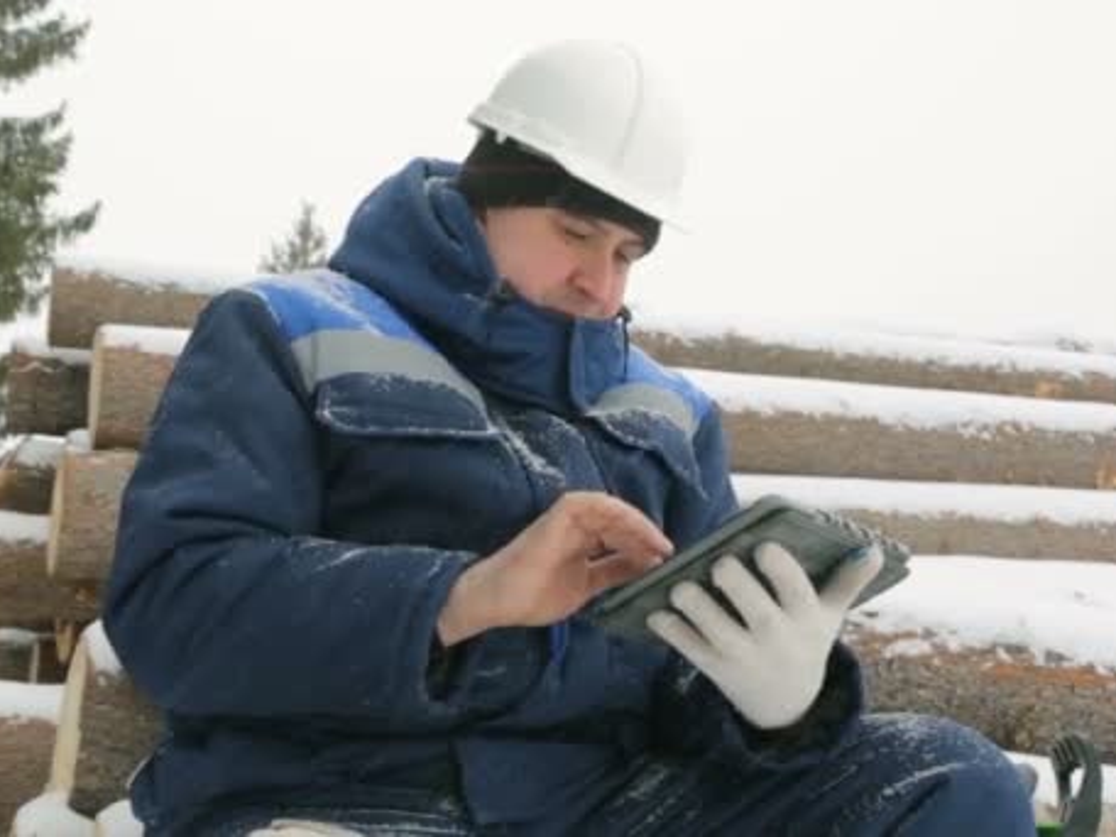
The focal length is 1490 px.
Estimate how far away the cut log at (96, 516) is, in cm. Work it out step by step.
Opposite edges: (99, 450), (68, 581)
Physical span ≈ 31.6 cm
Span in pixels = √((99 - 68)² + (581 - 450)²) = 135 px
Distance = focal length × physical span / span in pixels = 1490 × 31.6 / 135 = 348.8 cm
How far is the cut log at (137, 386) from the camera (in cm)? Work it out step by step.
Opposite edges: (134, 325), (134, 449)
Physical span ≈ 31.0 cm
Span in pixels = 449 - 325 = 124 px
Distance = focal length × physical span / span in pixels = 1490 × 31.0 / 124 = 372.5 cm
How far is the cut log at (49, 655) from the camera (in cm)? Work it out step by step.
Opposite edges: (49, 630), (49, 682)
Physical span ≈ 16.0 cm
Span in pixels = 682 - 630 = 52 px
Distance = focal length × physical span / span in pixels = 1490 × 16.0 / 52 = 458.5 cm
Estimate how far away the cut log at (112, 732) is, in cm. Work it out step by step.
Opposite edges: (107, 637), (69, 804)
Physical span ≈ 29.3 cm
Span in pixels = √((107 - 69)² + (804 - 637)²) = 171 px
Distance = focal length × physical span / span in pixels = 1490 × 29.3 / 171 = 255.3 cm
